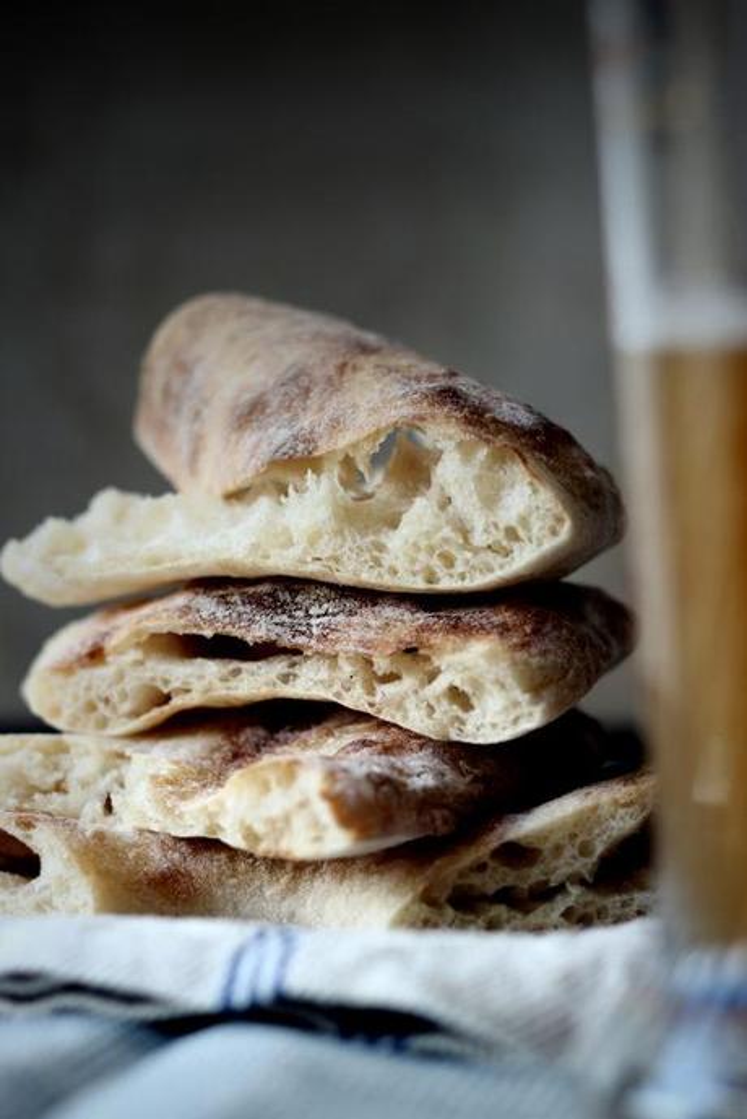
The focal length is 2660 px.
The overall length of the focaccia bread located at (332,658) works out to 5 inches.
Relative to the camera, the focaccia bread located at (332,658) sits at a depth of 23 inches.
